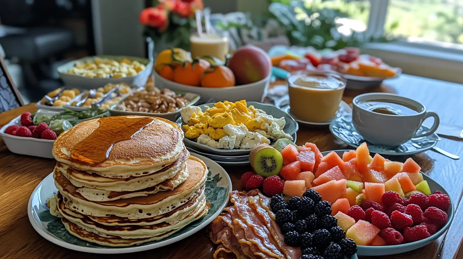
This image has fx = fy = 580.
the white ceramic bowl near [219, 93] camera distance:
114.7 centimeters
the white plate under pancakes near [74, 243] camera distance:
75.3 centimeters
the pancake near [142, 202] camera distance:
76.1 centimeters
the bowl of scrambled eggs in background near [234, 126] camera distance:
94.6 centimeters
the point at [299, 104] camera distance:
110.3 centimeters
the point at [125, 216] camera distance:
75.9 centimeters
